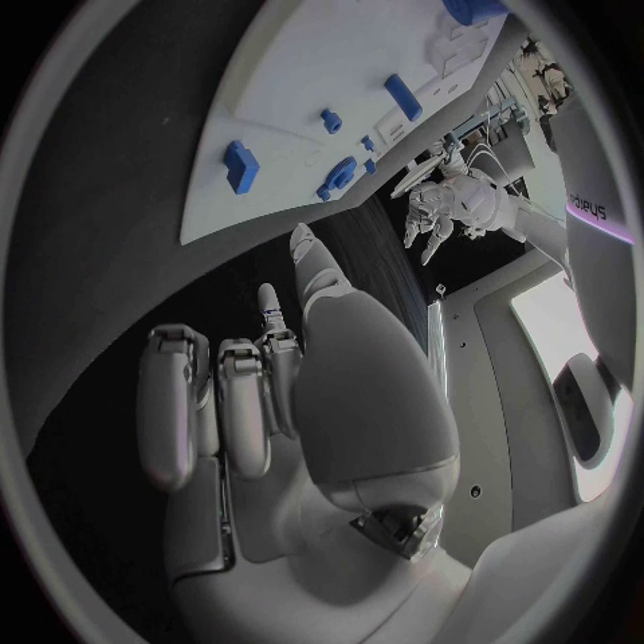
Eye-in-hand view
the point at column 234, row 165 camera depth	0.09 meters.
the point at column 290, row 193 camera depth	0.23 meters.
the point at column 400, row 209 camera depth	2.51 meters.
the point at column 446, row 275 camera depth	2.60 meters.
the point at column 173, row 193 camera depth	0.09 meters.
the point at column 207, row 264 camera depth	0.23 meters.
